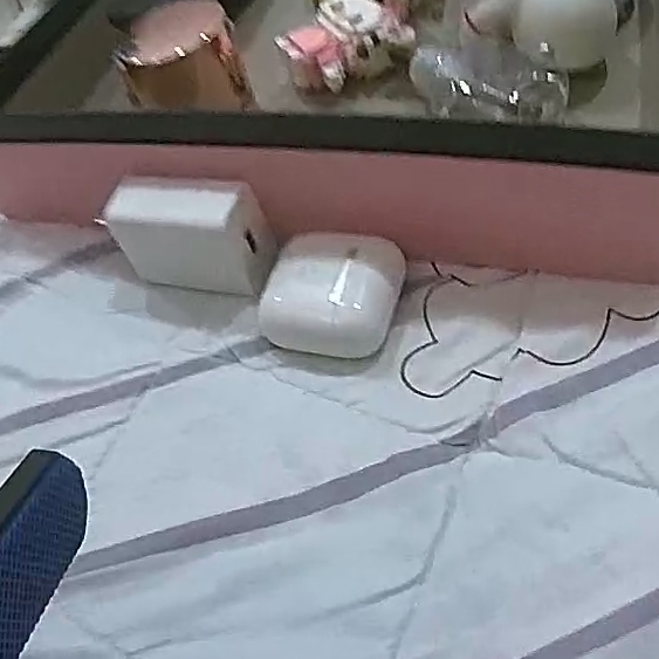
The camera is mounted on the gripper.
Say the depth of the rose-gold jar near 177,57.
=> It's roughly 25.7 centimetres from the lens.
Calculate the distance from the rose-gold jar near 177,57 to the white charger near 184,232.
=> Straight line: 7.4 centimetres.
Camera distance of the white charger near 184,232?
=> The depth is 22.8 centimetres.
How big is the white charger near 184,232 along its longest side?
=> Estimated 6.2 centimetres.
